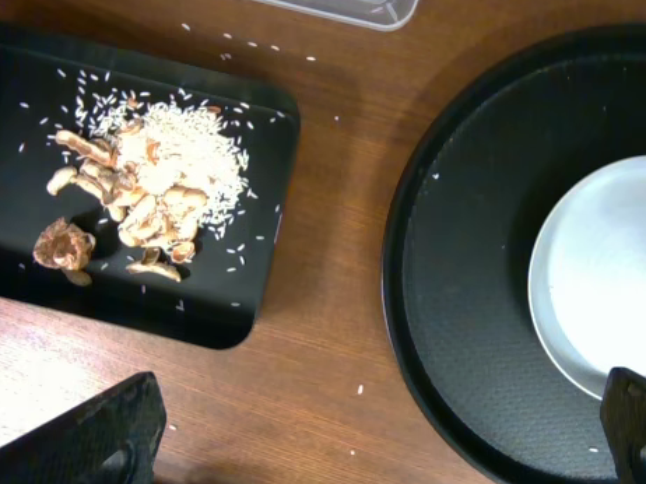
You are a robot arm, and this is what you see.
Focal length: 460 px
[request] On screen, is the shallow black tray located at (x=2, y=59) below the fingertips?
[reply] No.
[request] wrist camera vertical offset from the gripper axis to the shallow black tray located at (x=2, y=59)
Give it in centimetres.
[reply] Up by 4.1 cm.
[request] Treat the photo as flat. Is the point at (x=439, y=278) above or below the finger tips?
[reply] Above.
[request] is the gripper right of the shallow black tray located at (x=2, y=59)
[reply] Yes.
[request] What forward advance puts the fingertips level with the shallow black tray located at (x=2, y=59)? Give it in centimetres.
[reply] Approximately 29.9 cm.
